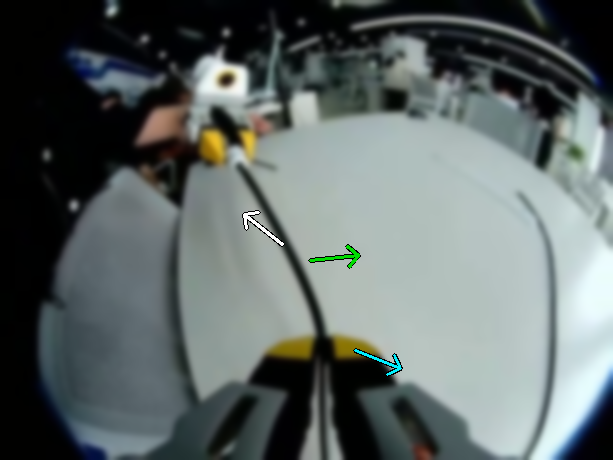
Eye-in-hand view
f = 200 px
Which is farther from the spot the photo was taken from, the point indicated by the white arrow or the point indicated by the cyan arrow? point indicated by the white arrow
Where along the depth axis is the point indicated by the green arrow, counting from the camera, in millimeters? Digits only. 238
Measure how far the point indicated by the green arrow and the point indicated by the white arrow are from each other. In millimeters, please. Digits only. 196
